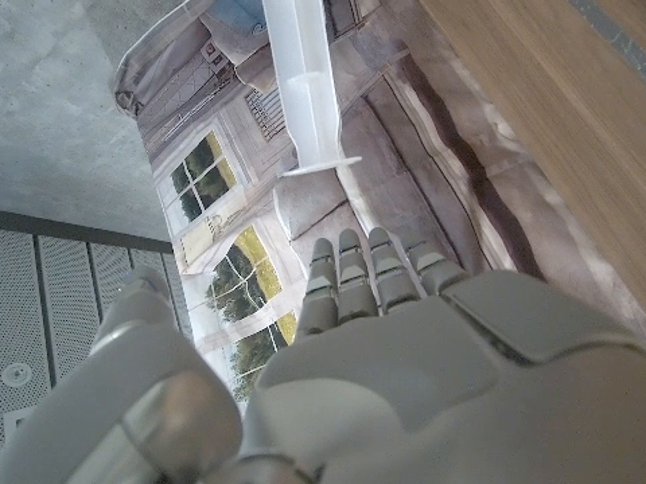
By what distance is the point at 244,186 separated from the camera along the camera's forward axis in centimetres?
79.6

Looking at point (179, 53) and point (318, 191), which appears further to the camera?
point (179, 53)

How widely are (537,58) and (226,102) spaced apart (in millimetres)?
736

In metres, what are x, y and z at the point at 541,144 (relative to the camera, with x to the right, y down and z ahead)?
(0.353, -0.144, 0.483)

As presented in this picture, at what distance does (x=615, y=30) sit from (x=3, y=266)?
1.730m

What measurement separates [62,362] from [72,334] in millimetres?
110

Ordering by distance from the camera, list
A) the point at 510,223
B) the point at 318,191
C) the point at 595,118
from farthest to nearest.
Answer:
1. the point at 318,191
2. the point at 510,223
3. the point at 595,118

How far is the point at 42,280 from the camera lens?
121.9cm

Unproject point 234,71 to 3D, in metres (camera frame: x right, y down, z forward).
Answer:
(-0.256, -0.454, 0.883)

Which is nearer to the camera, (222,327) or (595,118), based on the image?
(595,118)

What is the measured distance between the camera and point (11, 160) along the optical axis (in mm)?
1065

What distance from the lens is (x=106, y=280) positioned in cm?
144.2

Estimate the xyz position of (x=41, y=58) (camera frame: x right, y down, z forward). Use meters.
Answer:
(-0.795, -0.476, 0.863)

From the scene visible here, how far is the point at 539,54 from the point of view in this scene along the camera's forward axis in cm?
38.8

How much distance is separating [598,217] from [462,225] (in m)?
0.181

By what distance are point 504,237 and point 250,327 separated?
22.56 inches

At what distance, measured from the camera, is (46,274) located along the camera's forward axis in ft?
4.068

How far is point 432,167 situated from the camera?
55.7cm

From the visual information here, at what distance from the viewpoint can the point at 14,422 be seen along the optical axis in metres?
0.955

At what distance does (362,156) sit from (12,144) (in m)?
1.211

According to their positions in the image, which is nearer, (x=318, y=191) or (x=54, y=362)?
(x=318, y=191)

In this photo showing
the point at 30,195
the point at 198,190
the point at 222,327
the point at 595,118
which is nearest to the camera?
the point at 595,118

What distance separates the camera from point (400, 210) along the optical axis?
1.810ft
